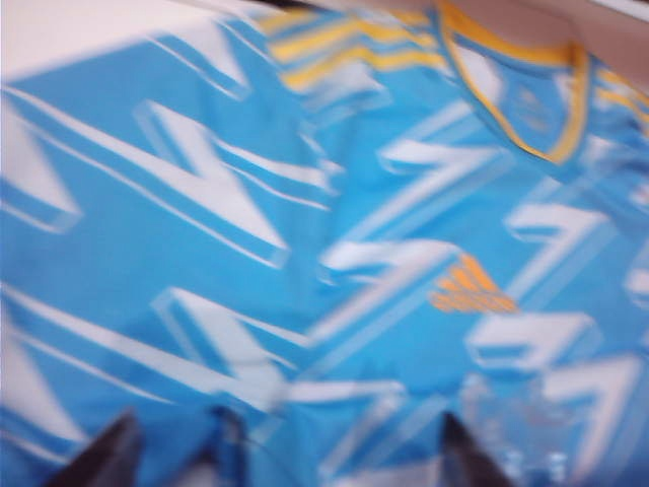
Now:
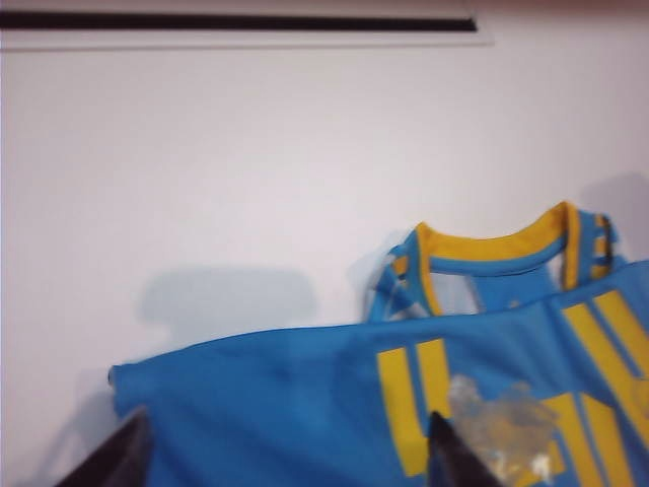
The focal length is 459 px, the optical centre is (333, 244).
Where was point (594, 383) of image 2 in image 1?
out of view
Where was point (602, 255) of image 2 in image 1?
out of view
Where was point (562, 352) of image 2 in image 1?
out of view
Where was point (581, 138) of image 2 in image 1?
out of view
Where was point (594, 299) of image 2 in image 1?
out of view
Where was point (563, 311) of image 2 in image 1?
out of view
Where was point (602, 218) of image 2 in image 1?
out of view
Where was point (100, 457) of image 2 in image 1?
on the gripper
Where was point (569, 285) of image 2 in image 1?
out of view
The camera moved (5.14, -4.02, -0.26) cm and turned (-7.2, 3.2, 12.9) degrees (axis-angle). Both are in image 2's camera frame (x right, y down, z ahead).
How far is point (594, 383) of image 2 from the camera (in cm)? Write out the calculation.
Match in image 1: out of view, so can't triangulate
Estimated depth ≈ 27.2 cm
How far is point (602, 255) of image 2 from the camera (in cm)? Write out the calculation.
Match in image 1: out of view, so can't triangulate
Estimated depth ≈ 32.0 cm
